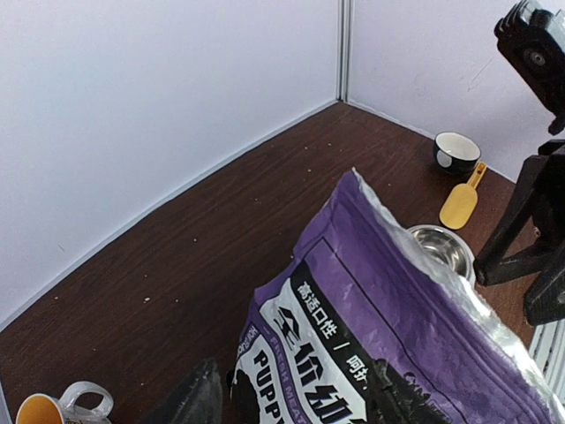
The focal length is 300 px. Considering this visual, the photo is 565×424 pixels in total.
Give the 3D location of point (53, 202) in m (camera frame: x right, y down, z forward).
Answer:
(-0.433, -0.034, 0.425)

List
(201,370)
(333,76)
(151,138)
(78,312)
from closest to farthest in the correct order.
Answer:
(201,370)
(78,312)
(151,138)
(333,76)

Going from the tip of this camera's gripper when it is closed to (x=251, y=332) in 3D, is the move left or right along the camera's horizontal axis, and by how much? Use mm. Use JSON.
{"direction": "left", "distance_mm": 31}

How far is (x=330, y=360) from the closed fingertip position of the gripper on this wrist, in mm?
64

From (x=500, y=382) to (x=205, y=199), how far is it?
57.5cm

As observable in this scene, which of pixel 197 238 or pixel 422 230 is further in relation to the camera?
pixel 197 238

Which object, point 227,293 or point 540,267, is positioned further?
point 227,293

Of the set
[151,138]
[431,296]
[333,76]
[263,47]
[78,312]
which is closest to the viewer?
[431,296]

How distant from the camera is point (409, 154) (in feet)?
2.18

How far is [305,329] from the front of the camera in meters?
0.17

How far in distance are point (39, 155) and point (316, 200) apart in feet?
1.70

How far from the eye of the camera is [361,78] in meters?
0.82

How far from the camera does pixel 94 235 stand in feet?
1.71

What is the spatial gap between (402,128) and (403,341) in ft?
2.41

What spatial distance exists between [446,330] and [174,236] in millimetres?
505

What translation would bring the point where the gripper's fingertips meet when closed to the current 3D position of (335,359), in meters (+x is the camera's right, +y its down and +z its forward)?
(0.024, 0.022, 0.054)

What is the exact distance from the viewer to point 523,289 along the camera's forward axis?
0.41m

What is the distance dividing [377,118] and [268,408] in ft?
2.55

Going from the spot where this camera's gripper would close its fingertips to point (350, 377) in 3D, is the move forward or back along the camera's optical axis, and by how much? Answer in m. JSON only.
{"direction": "forward", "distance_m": 0.048}

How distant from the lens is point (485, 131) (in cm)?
63.3

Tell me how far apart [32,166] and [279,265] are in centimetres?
46.3

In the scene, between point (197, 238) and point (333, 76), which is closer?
point (197, 238)

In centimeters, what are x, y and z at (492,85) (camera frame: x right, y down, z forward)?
(48.7, -32.7, 55.2)

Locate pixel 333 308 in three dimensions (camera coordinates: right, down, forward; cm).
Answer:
(2.3, 4.7, 15.5)

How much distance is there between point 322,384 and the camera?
0.15m

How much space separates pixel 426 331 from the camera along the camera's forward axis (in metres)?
0.12

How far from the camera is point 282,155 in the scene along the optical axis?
67.7 centimetres
